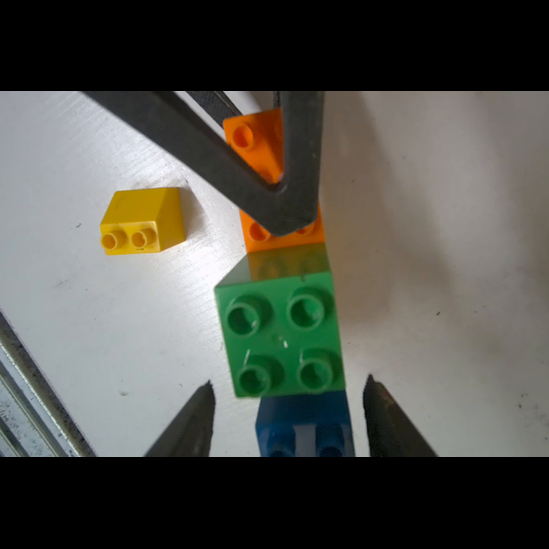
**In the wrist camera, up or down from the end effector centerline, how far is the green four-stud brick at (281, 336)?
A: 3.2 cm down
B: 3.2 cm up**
B

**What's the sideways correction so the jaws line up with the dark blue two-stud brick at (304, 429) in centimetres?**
0.7 cm right

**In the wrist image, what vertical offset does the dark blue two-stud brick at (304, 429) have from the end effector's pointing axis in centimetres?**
0.2 cm down

